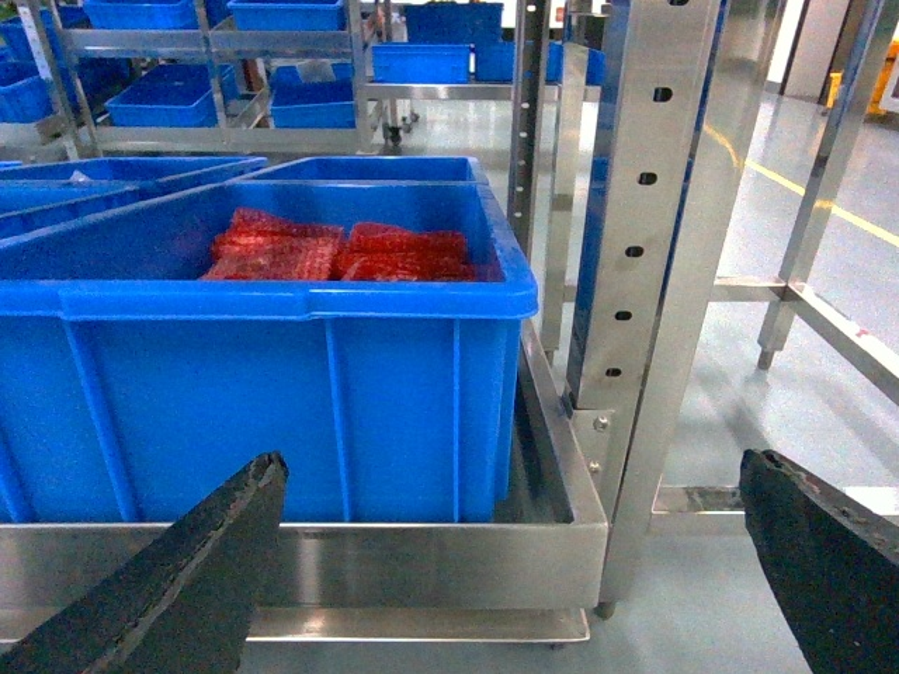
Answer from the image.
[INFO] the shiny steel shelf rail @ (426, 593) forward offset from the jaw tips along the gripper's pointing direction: 0.155 metres
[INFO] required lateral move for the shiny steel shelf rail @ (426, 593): Left
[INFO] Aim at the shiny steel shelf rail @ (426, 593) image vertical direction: Down
